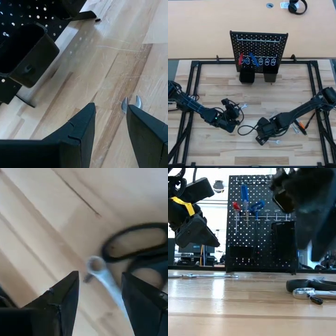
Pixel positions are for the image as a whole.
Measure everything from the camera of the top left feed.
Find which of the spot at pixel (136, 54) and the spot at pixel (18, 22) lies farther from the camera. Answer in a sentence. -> The spot at pixel (18, 22) is the farther one.
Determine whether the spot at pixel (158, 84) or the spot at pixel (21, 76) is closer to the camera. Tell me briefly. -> Should be the spot at pixel (158, 84).
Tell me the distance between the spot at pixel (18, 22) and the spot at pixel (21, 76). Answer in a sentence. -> I get 5.8 inches.
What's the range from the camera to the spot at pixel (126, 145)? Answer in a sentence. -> I'd estimate 6.6 inches.
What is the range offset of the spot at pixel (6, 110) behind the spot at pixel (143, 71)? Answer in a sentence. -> I'd say 6.3 inches.
